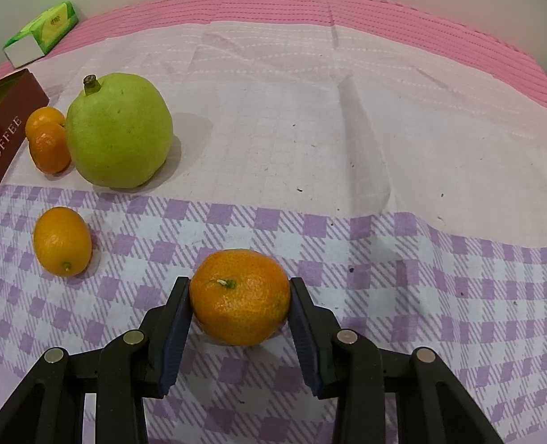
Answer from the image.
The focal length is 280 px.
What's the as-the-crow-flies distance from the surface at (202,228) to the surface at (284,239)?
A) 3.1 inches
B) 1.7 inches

B)

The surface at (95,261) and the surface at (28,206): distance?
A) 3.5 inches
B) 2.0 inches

A)

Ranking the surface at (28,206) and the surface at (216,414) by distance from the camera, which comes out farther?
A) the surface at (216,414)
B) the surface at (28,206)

B)

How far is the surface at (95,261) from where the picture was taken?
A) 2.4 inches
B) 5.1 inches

B)

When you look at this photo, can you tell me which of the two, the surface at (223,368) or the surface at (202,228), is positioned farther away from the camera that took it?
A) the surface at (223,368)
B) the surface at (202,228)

B)

